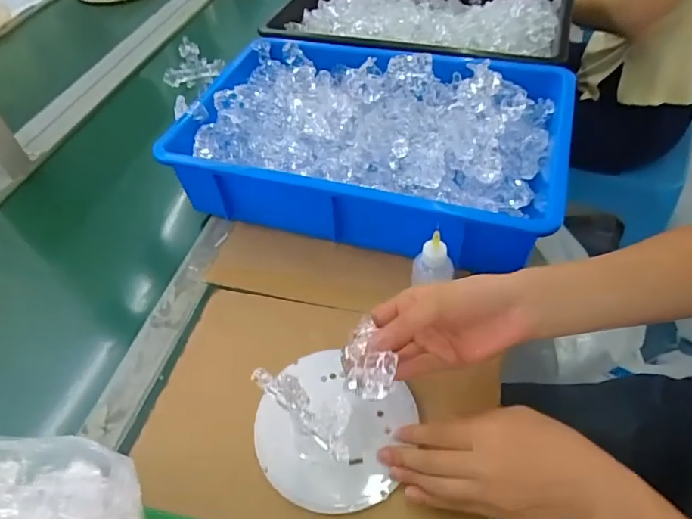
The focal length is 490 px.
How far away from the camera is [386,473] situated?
14.45 inches

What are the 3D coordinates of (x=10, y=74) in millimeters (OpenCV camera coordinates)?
(-831, -458, 1195)

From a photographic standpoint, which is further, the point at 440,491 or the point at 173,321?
the point at 173,321

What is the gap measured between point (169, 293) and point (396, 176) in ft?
0.871

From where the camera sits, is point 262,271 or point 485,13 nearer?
point 262,271

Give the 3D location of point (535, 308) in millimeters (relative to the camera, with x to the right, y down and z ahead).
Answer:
(132, 34, 342)

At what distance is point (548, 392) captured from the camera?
0.520 m

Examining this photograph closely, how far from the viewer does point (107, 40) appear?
3.983 ft

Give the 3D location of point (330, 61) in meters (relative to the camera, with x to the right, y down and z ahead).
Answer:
(-0.020, -0.259, 0.634)

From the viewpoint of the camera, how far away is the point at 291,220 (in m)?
0.526

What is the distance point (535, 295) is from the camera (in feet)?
1.133

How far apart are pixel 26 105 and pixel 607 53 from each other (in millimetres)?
1370

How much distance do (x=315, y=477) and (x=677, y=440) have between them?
33.3cm

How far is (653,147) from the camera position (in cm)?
90.7

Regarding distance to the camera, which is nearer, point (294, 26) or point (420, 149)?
point (420, 149)

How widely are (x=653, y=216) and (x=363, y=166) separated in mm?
812

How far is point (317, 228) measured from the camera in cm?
52.7

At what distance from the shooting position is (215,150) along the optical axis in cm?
55.3

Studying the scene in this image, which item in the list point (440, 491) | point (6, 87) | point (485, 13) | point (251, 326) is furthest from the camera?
point (6, 87)

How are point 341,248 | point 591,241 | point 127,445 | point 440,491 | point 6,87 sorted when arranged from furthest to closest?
point 591,241
point 6,87
point 341,248
point 127,445
point 440,491

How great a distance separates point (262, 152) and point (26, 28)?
0.993 metres

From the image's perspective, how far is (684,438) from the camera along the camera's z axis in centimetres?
44.3

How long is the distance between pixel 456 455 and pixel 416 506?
5.0 centimetres
